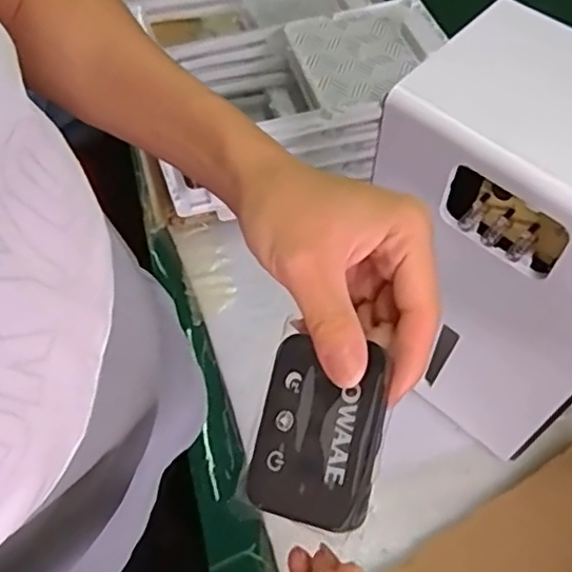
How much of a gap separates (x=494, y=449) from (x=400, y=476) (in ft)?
0.323

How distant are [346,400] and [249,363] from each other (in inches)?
16.87

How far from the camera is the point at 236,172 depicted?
12.88 inches

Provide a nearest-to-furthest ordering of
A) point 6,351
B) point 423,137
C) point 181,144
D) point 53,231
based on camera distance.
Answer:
1. point 6,351
2. point 53,231
3. point 181,144
4. point 423,137

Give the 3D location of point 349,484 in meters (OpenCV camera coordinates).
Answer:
(0.027, 0.084, 0.277)

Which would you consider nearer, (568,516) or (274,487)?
(274,487)

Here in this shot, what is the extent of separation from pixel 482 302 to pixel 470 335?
53 millimetres

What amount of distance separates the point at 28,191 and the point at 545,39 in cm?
36.4

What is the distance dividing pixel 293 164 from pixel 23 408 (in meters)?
0.167

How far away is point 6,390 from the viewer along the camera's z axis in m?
0.251

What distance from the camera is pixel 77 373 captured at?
29.8cm

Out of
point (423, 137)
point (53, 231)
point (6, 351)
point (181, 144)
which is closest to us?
point (6, 351)

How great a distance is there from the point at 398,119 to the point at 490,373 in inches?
9.92

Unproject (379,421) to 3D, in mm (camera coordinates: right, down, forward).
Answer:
(41, 60, 287)

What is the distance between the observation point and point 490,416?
0.609 m

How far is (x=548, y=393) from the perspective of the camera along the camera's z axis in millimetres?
519

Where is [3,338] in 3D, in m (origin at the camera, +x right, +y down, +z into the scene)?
(-0.109, 0.020, 0.248)

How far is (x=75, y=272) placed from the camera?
0.292 m

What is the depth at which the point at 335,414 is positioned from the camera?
0.293 meters

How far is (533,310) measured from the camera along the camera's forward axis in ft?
1.507

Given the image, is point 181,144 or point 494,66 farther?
point 494,66

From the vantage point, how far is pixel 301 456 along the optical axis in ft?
0.970

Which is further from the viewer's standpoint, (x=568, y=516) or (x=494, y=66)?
(x=568, y=516)
